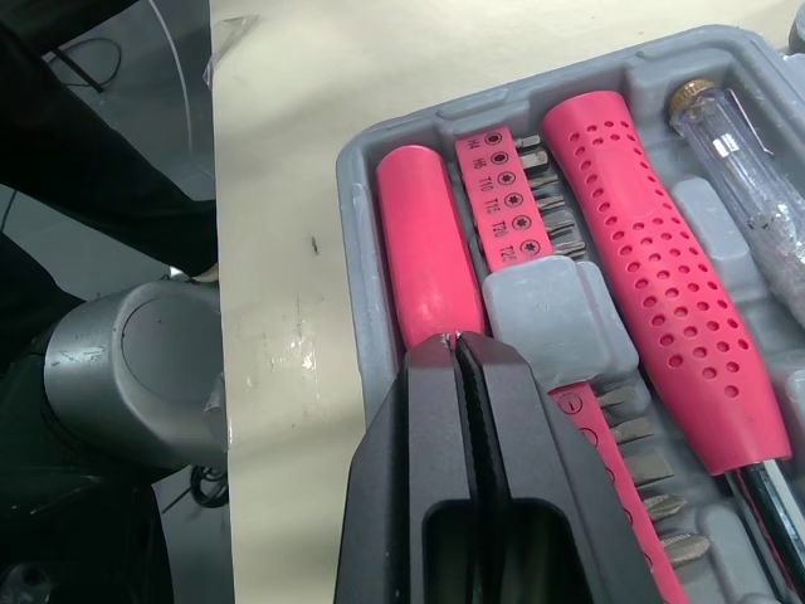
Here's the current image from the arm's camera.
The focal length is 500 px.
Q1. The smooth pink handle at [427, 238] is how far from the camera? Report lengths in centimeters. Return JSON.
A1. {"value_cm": 12}

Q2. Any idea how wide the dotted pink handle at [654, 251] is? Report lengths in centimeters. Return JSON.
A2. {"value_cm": 2}

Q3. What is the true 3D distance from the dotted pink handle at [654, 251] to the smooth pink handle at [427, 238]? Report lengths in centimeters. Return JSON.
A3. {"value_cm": 5}

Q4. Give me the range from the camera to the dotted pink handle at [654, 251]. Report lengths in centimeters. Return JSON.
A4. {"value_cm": 11}

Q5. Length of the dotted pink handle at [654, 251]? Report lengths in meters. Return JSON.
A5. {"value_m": 0.10}

